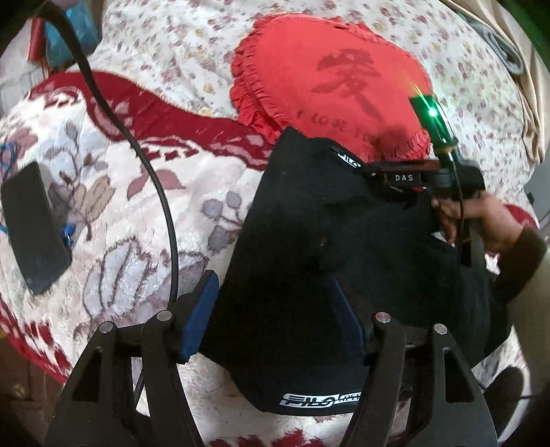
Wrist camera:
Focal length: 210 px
- deeper object, the floral blanket at pixel (112, 220) vs the red frilled cushion at pixel (330, 82): the red frilled cushion
- Distance (the floral blanket at pixel (112, 220), the red frilled cushion at pixel (330, 82)): 34 centimeters
- the black pants at pixel (327, 248) depth from viewpoint: 18 centimeters
- depth of the surface at (340, 90): 26 centimeters
- camera depth of the surface at (136, 248): 17 centimeters
- camera-nearest of the surface at (139, 227) and the surface at (144, 89): the surface at (139, 227)
